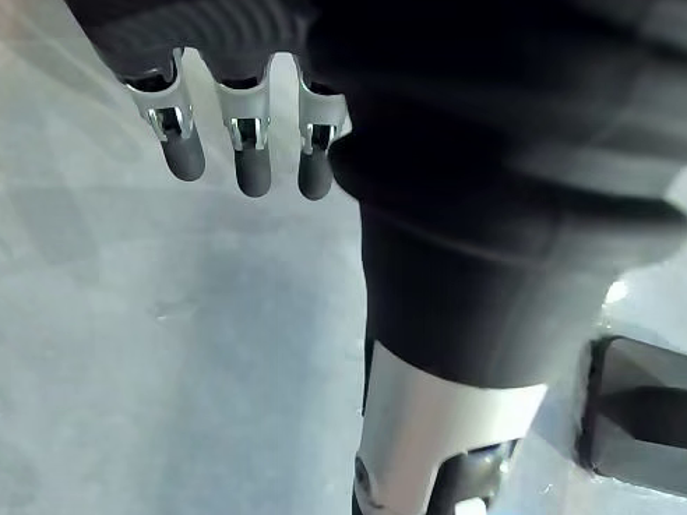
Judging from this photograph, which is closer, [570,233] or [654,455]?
[570,233]

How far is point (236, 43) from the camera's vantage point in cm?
7.4

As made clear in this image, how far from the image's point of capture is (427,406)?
0.214 feet

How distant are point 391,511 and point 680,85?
0.262 feet

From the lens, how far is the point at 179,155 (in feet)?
0.52

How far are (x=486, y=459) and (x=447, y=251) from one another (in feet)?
0.13

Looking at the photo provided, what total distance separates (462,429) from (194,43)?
8.1cm

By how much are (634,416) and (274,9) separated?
207mm

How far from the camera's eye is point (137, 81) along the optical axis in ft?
0.37

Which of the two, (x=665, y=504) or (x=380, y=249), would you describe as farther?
(x=665, y=504)

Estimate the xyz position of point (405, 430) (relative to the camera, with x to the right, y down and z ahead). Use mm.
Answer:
(10, 28, 70)

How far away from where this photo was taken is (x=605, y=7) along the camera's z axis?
0.04 m

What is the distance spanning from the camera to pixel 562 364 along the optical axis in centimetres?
6.3

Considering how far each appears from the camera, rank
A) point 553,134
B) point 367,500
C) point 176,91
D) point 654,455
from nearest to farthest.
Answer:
point 553,134 → point 367,500 → point 176,91 → point 654,455

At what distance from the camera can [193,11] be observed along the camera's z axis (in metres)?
0.07

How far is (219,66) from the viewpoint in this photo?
107mm

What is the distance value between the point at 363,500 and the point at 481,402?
1.57 inches

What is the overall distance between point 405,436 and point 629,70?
59mm

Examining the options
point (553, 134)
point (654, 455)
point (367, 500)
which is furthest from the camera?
point (654, 455)

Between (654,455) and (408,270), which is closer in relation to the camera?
(408,270)

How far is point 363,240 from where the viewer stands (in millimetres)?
65

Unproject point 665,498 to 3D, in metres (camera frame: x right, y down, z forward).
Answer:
(0.142, 0.107, 0.189)

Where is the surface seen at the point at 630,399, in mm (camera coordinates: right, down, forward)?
(122, 61, 182)
